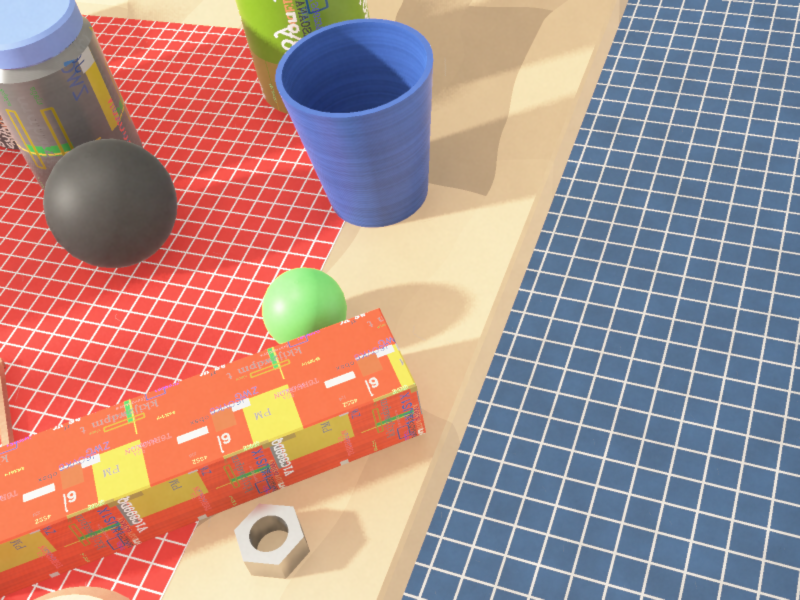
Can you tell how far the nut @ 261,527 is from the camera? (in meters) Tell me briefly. The nut @ 261,527 lies at roughly 0.407m from the camera.
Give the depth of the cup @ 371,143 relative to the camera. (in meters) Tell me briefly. The cup @ 371,143 sits 0.465m from the camera.
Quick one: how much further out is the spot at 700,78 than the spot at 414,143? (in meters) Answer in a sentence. The spot at 700,78 is more remote from the camera than the spot at 414,143 by 1.223m.
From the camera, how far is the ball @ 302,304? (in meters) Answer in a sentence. Relative to the camera, the ball @ 302,304 sits at a depth of 0.444m.
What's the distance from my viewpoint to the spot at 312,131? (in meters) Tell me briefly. The camera depth at the spot at 312,131 is 0.467m.
